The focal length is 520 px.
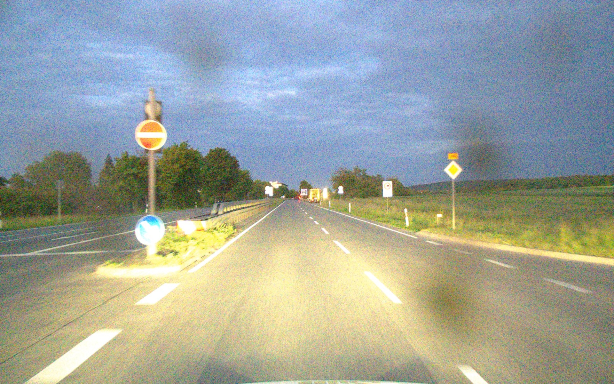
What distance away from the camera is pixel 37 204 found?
69.7m

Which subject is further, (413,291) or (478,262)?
(478,262)

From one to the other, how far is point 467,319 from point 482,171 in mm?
16479

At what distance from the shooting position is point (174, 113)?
11.1 meters

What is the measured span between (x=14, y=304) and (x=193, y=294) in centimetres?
238

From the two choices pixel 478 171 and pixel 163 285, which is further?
pixel 478 171

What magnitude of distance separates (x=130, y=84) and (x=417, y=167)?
14.0 m

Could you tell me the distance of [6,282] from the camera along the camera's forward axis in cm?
905

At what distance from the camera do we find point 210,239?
13.5m

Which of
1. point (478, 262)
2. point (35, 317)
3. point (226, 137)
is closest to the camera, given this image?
point (35, 317)

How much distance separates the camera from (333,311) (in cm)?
691

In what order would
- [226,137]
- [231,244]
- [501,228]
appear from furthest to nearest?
[501,228] > [231,244] > [226,137]

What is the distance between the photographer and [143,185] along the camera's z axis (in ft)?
199

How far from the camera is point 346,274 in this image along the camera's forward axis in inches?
395

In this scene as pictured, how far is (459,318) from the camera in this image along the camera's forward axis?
6.49m

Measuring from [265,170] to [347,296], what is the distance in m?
60.8

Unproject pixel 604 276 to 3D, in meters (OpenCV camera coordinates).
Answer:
(5.97, 1.69, 10.55)

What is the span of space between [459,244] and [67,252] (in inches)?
481

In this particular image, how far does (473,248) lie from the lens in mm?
15899

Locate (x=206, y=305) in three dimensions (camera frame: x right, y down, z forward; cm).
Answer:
(-145, 152, 708)

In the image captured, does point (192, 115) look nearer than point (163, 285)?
No

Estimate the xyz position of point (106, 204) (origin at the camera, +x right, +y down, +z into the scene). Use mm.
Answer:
(-28826, 2022, 72384)

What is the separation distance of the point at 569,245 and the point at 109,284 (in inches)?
482
